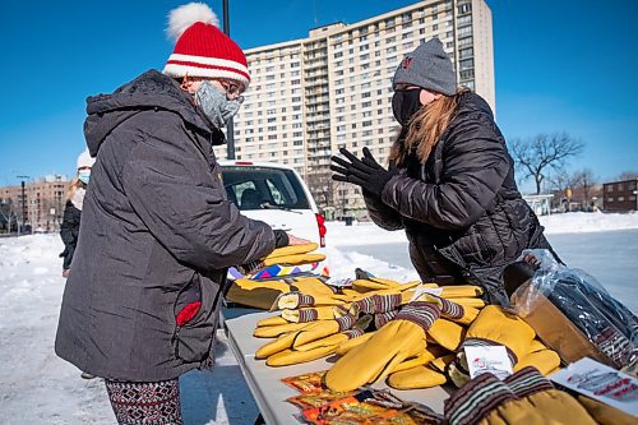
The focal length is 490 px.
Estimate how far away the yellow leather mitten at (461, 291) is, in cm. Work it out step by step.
Opposite edges: (441, 292), (482, 291)
Real size ≈ 14.7 cm
Size in pixels = √((482 - 441)² + (292 - 291)²) = 41 px
Depth = focal length × real size / size in pixels = 490 × 14.7 / 41 = 175.7 cm
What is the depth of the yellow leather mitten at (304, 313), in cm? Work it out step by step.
Opposite edges: (280, 316), (334, 312)
Real size ≈ 21.8 cm
Size in pixels = √((334 - 280)² + (316 - 312)²) = 54 px
Depth = focal length × real size / size in pixels = 490 × 21.8 / 54 = 197.8 cm
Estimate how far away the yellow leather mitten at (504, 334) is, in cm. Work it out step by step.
Opposite edges: (472, 322), (532, 345)
Real size ≈ 17.3 cm
Size in pixels = √((532 - 472)² + (345 - 322)²) = 64 px
Depth = focal length × real size / size in pixels = 490 × 17.3 / 64 = 132.5 cm
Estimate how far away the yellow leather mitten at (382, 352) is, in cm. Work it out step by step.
Opposite edges: (332, 390), (437, 307)
Real size ≈ 36.3 cm
Size in pixels = √((437 - 332)² + (390 - 307)²) = 134 px
Depth = focal length × real size / size in pixels = 490 × 36.3 / 134 = 132.7 cm
